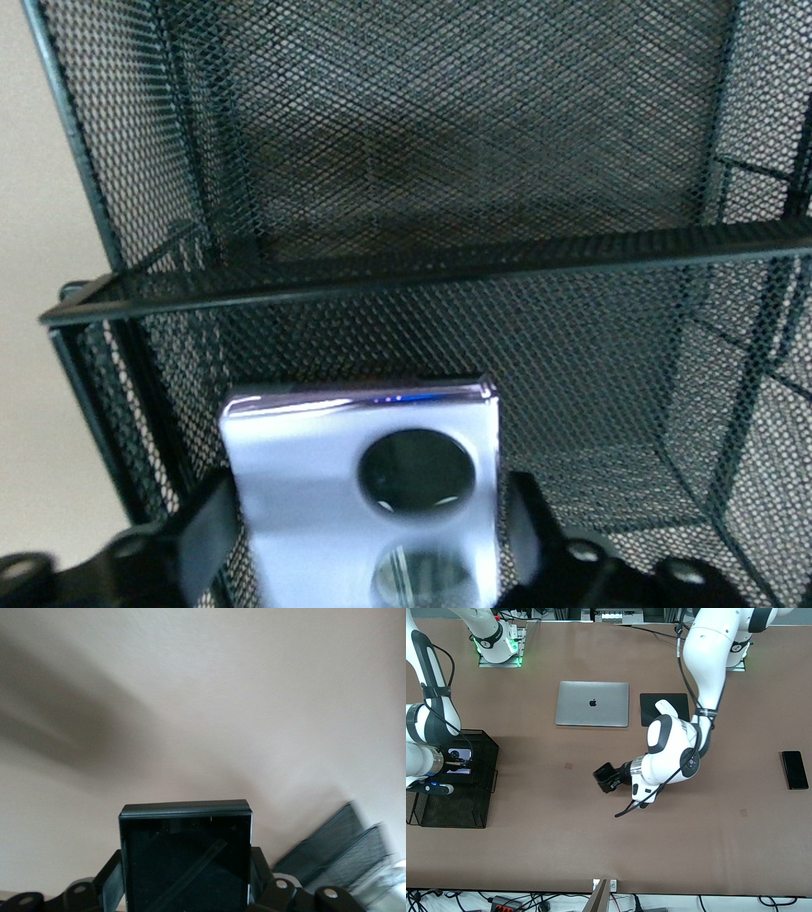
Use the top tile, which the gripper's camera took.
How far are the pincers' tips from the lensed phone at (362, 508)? Roughly 27 mm
